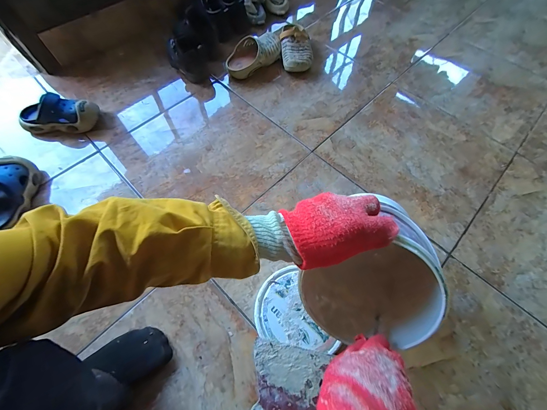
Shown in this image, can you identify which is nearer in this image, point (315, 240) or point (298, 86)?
point (315, 240)

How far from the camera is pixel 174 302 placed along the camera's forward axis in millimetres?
491

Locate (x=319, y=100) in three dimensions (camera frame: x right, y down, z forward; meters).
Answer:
(0.141, -0.320, 0.754)

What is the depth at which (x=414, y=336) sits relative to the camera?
32.1 centimetres

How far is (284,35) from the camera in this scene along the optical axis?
79.3 centimetres

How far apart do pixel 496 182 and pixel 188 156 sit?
31.43 inches

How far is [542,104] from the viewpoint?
77.6 cm

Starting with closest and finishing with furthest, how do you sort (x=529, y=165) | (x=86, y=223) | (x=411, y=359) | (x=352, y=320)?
(x=86, y=223) → (x=352, y=320) → (x=411, y=359) → (x=529, y=165)

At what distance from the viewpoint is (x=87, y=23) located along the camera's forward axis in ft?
2.485

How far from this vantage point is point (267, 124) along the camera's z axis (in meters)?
0.707

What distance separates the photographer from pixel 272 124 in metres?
0.707

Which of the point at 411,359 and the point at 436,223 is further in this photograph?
the point at 436,223

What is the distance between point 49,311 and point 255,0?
1110 millimetres

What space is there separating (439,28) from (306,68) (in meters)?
0.621

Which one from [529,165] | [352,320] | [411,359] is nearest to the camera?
[352,320]

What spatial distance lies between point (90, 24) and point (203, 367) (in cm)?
101.1

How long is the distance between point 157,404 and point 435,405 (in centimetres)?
47.8

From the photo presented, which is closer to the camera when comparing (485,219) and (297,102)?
(485,219)

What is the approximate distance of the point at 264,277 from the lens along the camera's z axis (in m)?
0.519

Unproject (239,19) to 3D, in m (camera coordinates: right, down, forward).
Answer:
(-0.124, -0.671, 0.891)

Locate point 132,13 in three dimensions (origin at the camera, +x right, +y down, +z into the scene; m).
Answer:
(-0.466, -0.636, 0.817)

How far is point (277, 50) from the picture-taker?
808 mm

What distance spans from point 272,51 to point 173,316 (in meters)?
0.804
